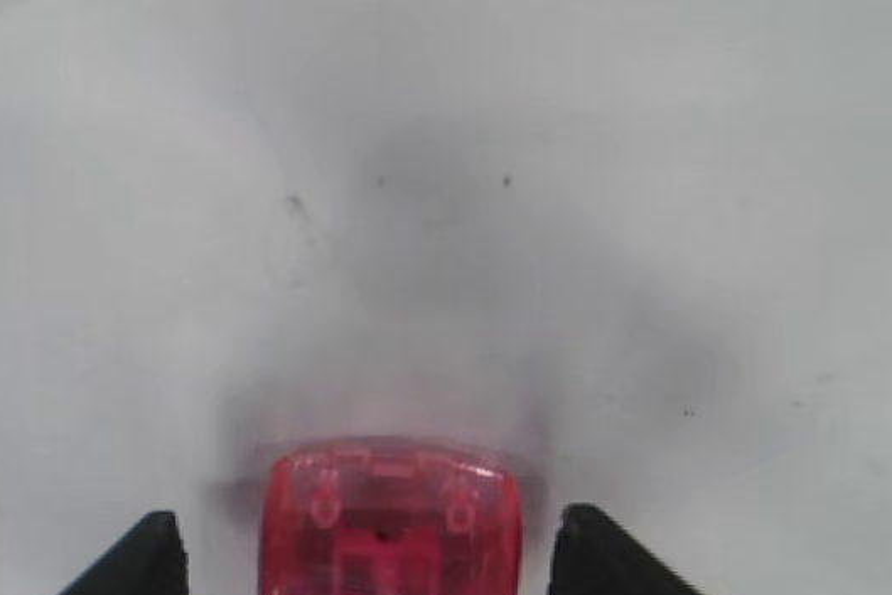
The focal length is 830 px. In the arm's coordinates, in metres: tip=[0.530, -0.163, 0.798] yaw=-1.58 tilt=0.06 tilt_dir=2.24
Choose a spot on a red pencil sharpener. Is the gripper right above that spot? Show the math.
Red pencil sharpener: at (392, 578)
Going straight down, the gripper lands at: (362, 532)
Error right in the image ≈ 0.005 m
Error up in the image ≈ -0.002 m
Image right, in the arm's axes = (cos(yaw), sin(yaw)) = (cos(-1.58), sin(-1.58)) = (-0.009, -1.000)
Image up, in the arm's axes = (-sin(yaw), cos(yaw)) = (1.000, -0.009)
Move = error right × image right + error up × image up = 0.005 × (-0.009, -1.000) + (-0.002) × (1.000, -0.009) = (-0.002, -0.005) m
New position = tip + move = (0.530, -0.163) + (-0.002, -0.005) = (0.528, -0.168) m
Length of the move = √((-0.002)² + (-0.005)²) = 0.005 m
Lined up (within 0.02 m)? 0.005 < 0.02, so yes
